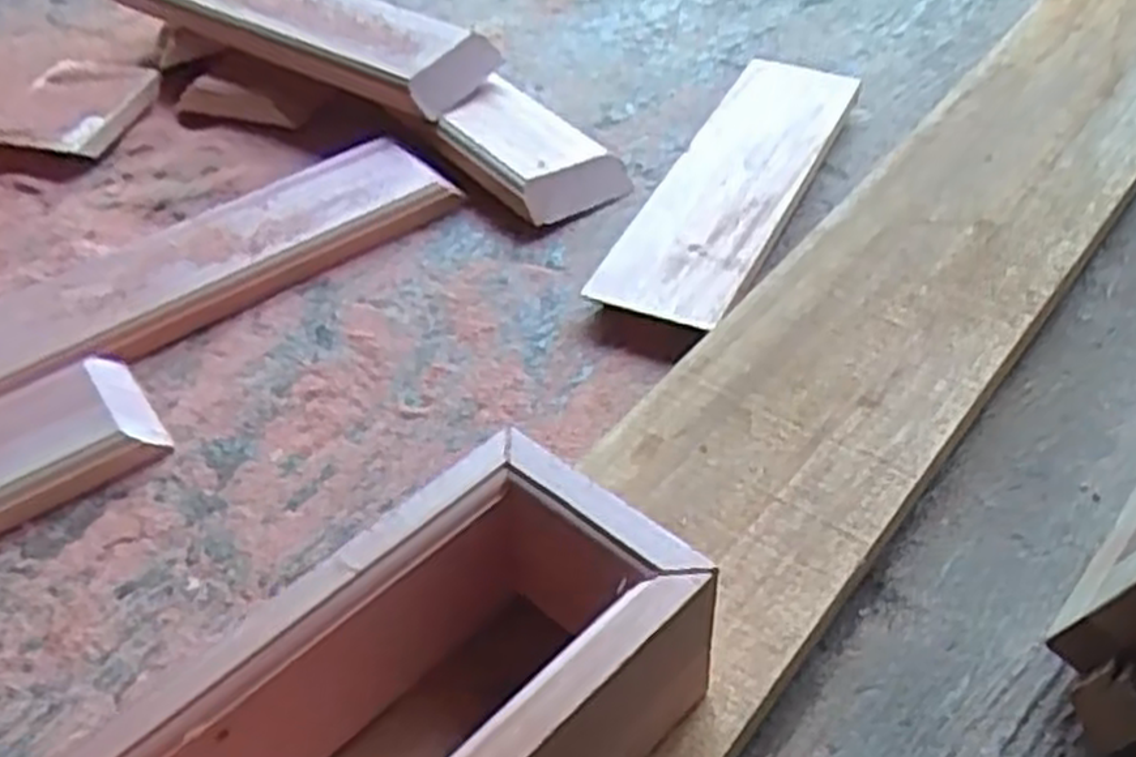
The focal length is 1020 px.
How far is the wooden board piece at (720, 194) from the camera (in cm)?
87.9
